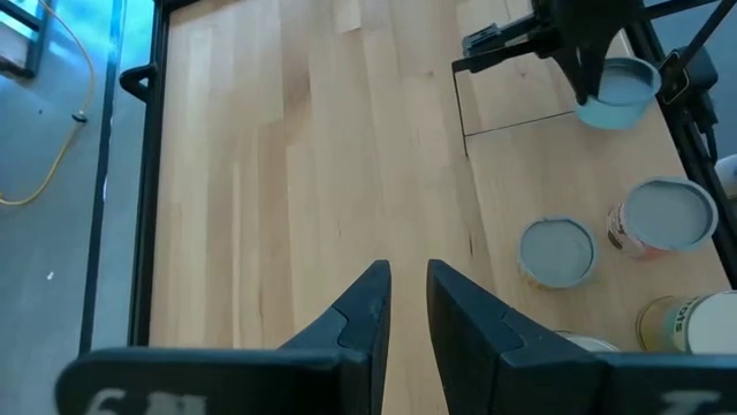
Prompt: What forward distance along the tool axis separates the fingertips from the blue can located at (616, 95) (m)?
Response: 0.265 m

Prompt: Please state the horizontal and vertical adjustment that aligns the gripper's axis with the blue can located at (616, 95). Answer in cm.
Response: right by 21.8 cm, up by 4.0 cm

